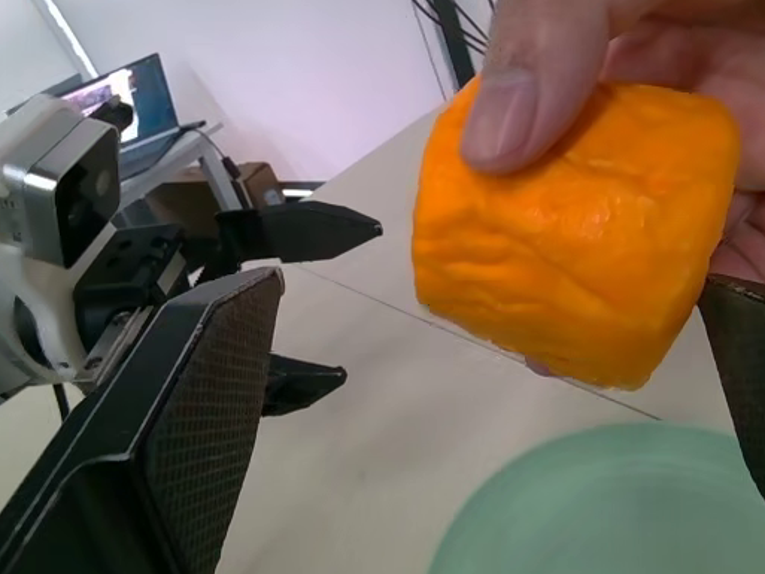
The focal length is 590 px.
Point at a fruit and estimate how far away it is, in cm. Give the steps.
Pixel: (576, 249)
Endpoints: (418, 181), (709, 257)
Apparent span = sqrt((709 - 418)^2 + (257 - 181)^2) = 301 px
True span ≈ 5.1 cm
Distance = focal length * true span / apparent span = 590 * 5.1 / 301 = 10.0 cm
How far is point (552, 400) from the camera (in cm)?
35.2
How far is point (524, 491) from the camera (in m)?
0.300
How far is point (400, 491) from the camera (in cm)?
33.6
